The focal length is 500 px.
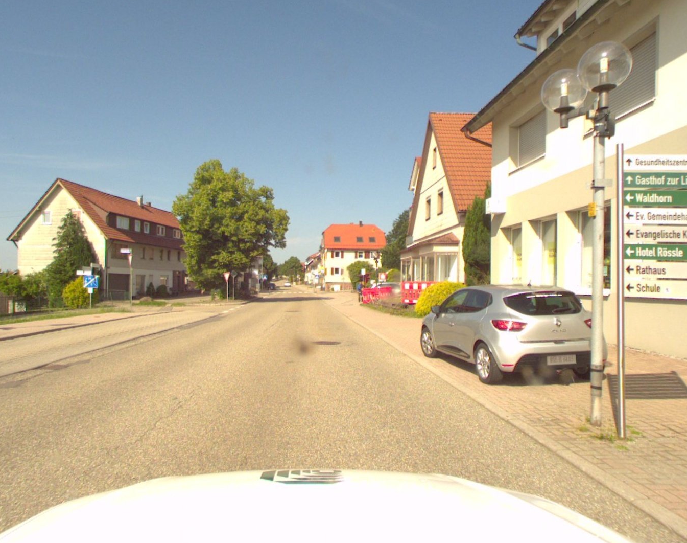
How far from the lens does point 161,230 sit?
2120 inches

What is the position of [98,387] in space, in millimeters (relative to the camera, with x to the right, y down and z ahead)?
(-3727, 1734, 7111)

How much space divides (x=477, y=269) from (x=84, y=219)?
119ft

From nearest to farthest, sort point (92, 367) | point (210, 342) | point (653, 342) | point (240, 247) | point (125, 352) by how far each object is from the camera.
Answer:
point (92, 367) → point (653, 342) → point (125, 352) → point (210, 342) → point (240, 247)

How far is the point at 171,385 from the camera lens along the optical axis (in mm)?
7401

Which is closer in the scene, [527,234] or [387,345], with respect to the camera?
[387,345]

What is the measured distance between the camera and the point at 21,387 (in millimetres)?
7144

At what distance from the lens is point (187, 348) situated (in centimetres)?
1163

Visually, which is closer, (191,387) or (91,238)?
(191,387)

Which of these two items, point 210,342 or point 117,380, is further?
point 210,342

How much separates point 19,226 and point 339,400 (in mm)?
47311

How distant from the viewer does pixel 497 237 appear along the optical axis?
1669 centimetres

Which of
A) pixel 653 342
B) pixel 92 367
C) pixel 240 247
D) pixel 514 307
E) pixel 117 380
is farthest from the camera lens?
pixel 240 247

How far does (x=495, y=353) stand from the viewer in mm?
7181

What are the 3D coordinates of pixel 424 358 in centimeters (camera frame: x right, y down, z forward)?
(153, 169, 990)

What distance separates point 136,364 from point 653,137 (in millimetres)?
10566

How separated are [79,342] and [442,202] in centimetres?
2024

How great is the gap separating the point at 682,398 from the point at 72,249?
44.5 meters

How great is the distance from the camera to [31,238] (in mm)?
43074

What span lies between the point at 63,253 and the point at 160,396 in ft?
133

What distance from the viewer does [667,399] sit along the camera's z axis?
6501 millimetres

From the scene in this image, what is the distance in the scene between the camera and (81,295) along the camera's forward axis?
34.9 m

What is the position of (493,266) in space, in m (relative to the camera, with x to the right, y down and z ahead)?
(4.84, -0.17, 16.93)
